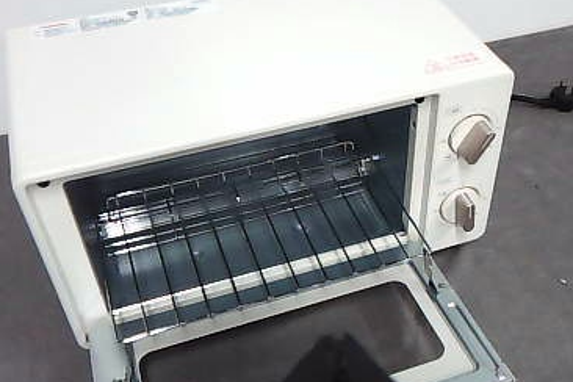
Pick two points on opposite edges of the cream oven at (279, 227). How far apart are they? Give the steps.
Real span ~ 35.8 cm
Edges: (46, 267), (492, 191)
Apparent span = sqrt((492 - 46)**2 + (267 - 191)**2) = 452 px
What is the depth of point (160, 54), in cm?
54.8
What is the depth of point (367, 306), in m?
0.630
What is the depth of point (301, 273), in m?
0.601
